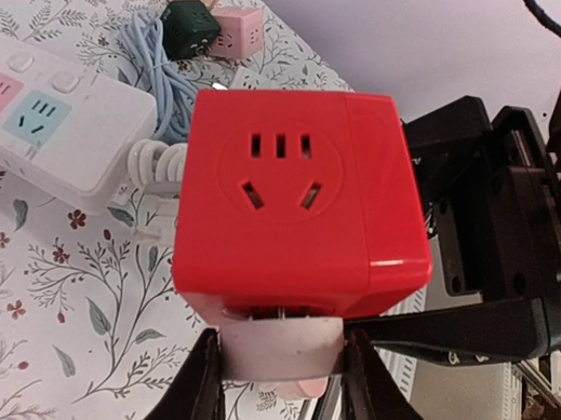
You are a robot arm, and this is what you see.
<question>Whether the white power strip at column 61, row 123 is to the gripper's right.
A) No B) Yes</question>
<answer>A)</answer>
<question>Find the depth of the white power strip at column 61, row 123.
A) 181 mm B) 386 mm C) 85 mm</question>
<answer>A)</answer>
<question>Does the hand have to go higher or lower in its camera image to point at the white power strip at column 61, row 123?
A) up B) down</question>
<answer>A)</answer>
